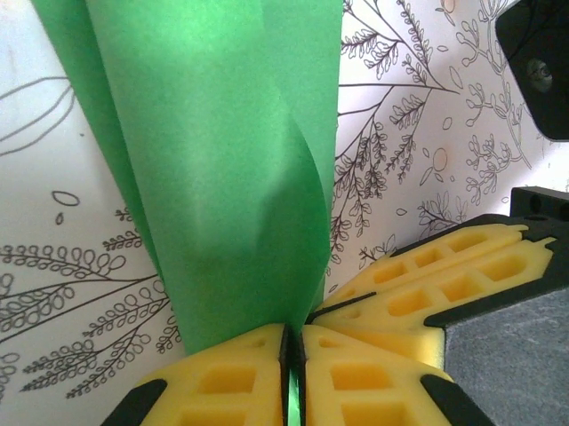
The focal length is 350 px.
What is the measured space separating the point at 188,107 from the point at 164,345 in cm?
5.3

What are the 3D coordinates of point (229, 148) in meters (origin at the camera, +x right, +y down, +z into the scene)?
(-0.012, -0.013, 0.071)

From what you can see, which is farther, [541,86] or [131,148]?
[541,86]

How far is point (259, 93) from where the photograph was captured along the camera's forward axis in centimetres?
7.2

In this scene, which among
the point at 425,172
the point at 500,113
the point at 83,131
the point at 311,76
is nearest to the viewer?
the point at 83,131

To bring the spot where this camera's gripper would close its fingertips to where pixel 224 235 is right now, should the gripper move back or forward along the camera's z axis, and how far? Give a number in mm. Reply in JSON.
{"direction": "back", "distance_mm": 19}

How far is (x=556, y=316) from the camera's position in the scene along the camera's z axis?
0.067 meters

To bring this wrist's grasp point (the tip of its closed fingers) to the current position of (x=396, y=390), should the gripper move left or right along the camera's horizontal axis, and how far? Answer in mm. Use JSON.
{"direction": "right", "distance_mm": 17}

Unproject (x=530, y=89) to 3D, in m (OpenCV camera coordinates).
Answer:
(0.072, -0.037, 0.102)

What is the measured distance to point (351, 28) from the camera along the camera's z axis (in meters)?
0.098

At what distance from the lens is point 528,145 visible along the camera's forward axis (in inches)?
6.72

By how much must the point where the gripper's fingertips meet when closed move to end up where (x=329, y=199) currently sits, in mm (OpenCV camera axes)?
(10, -38, 4)

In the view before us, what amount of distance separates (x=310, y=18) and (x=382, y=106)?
0.127 feet

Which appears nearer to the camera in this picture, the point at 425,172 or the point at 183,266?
the point at 183,266

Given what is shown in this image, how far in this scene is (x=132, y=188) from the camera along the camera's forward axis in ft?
0.228

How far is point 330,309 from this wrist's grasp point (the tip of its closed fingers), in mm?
14

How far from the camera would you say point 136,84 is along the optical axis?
2.39 inches

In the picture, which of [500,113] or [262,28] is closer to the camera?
[262,28]

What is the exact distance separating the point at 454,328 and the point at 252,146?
0.184 feet

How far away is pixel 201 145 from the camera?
0.220ft

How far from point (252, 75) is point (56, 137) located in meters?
0.039

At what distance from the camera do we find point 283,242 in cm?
8.4

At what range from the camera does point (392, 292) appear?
0.092m

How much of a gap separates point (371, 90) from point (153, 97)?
0.068 meters

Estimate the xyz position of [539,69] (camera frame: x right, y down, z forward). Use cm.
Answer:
(7.0, -4.0, 9.5)

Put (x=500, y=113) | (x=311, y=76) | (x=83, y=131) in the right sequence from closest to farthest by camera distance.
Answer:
(x=83, y=131)
(x=311, y=76)
(x=500, y=113)

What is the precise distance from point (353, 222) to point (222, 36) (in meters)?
0.065
